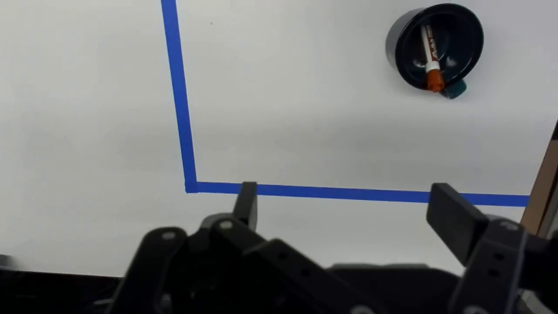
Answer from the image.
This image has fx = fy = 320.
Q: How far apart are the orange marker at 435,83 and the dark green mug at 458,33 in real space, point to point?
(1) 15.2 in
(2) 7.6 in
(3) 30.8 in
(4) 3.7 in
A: 4
